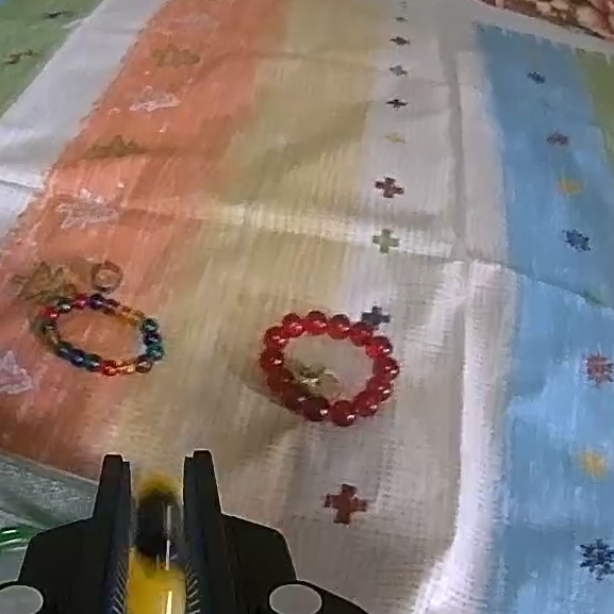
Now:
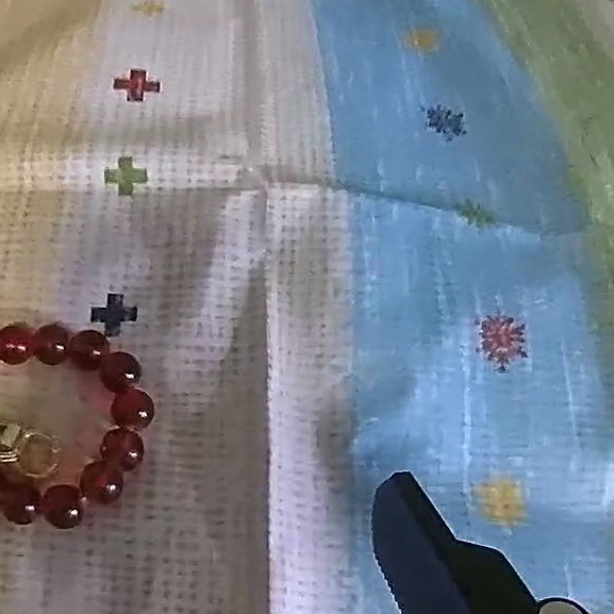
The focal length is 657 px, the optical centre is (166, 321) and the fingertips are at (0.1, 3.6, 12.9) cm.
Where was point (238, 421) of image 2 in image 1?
[445, 387]
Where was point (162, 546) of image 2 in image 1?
[398, 445]
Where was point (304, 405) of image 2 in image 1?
[481, 386]
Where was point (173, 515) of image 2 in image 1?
[405, 430]
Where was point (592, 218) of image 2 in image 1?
out of view
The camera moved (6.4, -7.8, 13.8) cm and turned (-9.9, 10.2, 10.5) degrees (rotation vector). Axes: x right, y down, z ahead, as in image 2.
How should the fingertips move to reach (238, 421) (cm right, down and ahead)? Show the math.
Match in image 1: (445, 387)
Lens distortion: large, but it mostly cancels out here
Corrected for the turn = (445, 387) rotated by (9.9, -10.2, -10.5) degrees = (313, 234)
Disparity in y = 234 - 421 = -187 px
Pixels from centre = 234 - 321 = -87 px
Depth = (focal length × move down - pixels from centre × move ahead) / disparity = (657 × (-7.8) - (-87) × 13.8) / (-187) = (-5124.6 - (-1200.6)) / (-187) = -3924 / (-187) = 21.0 cm
Right of the camera = (x - centre x) × depth / focal length = (238 - 166) × 21.0 / 657 = 2.3 cm
Down from the camera = (y - centre y) × depth / focal length = (421 - 321) × 21.0 / 657 = 3.2 cm
From the fingertips = (right, down, depth) - fingertips = (2.3, 3.2, 21.0) - (0.1, 3.6, 12.9) = (2.2, -0.4, 8.1) cm
Would the fingertips close on that exact spot? no
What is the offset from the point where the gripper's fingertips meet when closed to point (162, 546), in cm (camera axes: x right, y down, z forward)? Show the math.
Match in image 1: (398, 445)
Lens distortion: large, but it mostly cancels out here
Corrected for the turn = (398, 445) rotated by (9.9, -10.2, -10.5) degrees = (279, 296)
Disparity in y = 296 - 546 = -250 px
Pixels from centre = 296 - 321 = -25 px
Depth = (focal length × move down - pixels from centre × move ahead) / disparity = (657 × (-7.8) - (-25) × 13.8) / (-250) = (-5124.6 - (-345)) / (-250) = -4779.6 / (-250) = 19.1 cm
Right of the camera ≈ -0.1 cm
Down from the camera ≈ 6.8 cm
From the fingertips = (right, down, depth) - fingertips = (-0.1, 6.8, 19.1) - (0.1, 3.6, 12.9) = (-0.2, 3.2, 6.2) cm
Would the fingertips close on that exact spot? no
